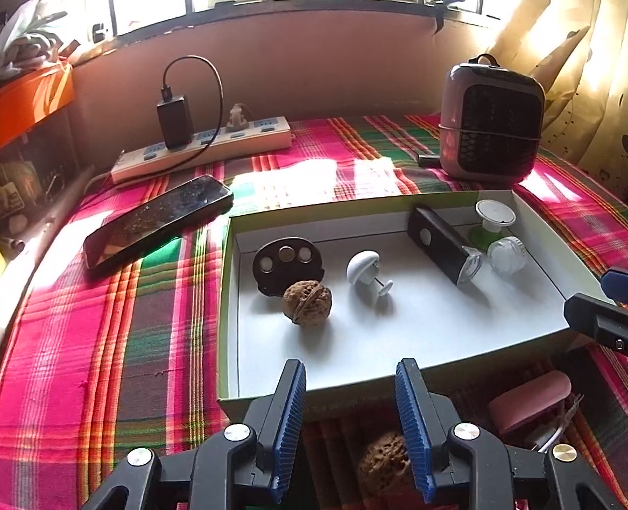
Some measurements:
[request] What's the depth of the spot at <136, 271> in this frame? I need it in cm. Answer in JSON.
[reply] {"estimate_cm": 25.5}
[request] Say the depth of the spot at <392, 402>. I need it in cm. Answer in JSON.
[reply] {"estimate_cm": 15.0}
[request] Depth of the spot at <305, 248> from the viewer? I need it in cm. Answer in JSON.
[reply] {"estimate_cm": 22.6}
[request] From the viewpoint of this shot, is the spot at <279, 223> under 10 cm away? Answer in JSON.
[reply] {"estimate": false}
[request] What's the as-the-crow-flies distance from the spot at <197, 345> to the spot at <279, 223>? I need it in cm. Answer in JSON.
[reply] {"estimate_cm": 10.5}
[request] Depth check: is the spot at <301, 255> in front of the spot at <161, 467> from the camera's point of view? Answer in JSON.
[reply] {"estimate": false}
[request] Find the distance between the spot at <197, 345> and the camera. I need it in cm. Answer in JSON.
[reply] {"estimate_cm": 19.7}
